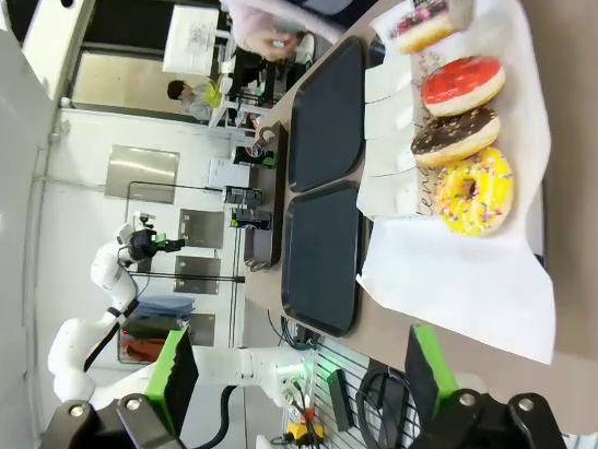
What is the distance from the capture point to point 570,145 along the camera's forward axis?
1.003 ft

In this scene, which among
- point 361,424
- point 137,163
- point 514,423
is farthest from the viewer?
point 137,163

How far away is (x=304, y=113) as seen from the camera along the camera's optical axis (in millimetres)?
843

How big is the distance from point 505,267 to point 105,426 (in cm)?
35.1

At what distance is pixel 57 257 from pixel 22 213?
0.53 meters

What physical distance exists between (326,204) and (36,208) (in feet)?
10.73

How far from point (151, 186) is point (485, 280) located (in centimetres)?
335.2

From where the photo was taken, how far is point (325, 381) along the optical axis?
2.772ft

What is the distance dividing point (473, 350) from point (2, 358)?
11.232 ft

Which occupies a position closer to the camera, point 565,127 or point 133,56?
point 565,127

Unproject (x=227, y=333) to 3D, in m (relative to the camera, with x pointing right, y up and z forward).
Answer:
(-0.583, -0.905, 3.180)

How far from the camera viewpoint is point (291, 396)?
0.89m

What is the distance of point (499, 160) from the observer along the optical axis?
32.5 centimetres

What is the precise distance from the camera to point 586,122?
0.940 feet

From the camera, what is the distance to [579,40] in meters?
0.28

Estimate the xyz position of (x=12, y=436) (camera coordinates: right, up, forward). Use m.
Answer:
(-2.460, -1.851, 2.451)

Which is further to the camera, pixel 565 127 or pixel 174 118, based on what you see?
pixel 174 118

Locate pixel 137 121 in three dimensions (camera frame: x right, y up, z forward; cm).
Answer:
(-145.0, 93.0, 331.2)

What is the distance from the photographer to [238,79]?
259.5cm

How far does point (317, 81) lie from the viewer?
78.0 centimetres

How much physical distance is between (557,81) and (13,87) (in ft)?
10.68

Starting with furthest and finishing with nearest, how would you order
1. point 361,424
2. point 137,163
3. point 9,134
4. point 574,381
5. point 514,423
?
point 137,163 → point 9,134 → point 361,424 → point 574,381 → point 514,423
